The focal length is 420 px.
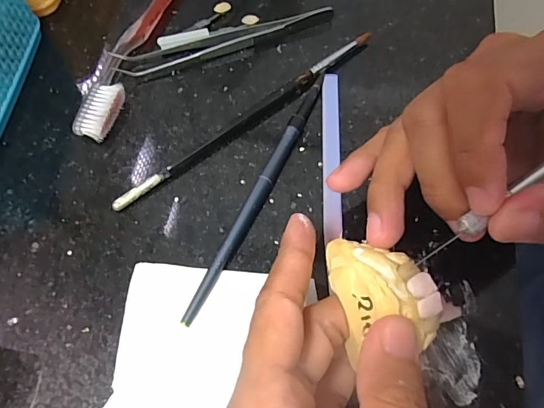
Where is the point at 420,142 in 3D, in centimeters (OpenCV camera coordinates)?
(5.3, -2.2, 15.4)

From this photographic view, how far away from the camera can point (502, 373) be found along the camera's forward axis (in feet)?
0.623

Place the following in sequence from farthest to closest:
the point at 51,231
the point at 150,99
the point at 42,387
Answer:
the point at 150,99 → the point at 51,231 → the point at 42,387

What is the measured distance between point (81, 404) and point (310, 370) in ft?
0.349

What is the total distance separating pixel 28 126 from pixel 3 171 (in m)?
0.032

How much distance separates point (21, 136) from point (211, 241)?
134 millimetres

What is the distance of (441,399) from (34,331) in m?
0.187

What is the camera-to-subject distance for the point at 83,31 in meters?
0.279

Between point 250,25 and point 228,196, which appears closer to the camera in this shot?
point 228,196

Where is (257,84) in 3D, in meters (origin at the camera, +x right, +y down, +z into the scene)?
(-0.009, -0.075, 0.260)

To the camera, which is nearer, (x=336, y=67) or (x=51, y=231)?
(x=51, y=231)

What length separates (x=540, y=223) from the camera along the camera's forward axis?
0.462 ft

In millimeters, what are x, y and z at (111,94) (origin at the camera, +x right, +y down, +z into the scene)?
(-94, -64, 241)

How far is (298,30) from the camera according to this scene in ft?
0.915

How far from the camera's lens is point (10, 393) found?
18.1 cm

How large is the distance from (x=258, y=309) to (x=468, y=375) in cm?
10.9

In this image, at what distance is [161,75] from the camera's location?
26.3cm

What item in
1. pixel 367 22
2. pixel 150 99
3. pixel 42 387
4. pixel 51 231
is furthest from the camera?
pixel 367 22

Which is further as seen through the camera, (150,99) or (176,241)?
(150,99)

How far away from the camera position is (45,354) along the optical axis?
189mm

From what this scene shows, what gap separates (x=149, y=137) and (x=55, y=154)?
2.17 inches

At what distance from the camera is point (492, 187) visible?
140 mm

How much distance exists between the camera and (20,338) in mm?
192
